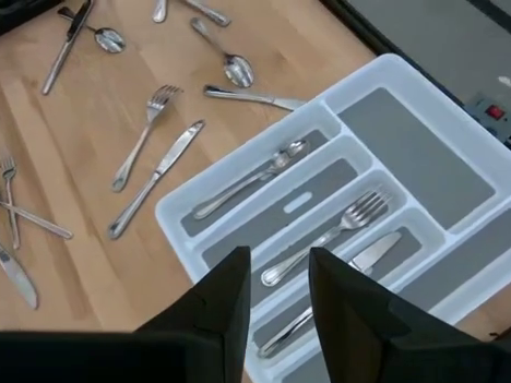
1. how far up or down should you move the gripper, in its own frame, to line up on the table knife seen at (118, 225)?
152 mm down
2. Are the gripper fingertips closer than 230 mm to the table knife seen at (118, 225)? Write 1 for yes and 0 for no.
0
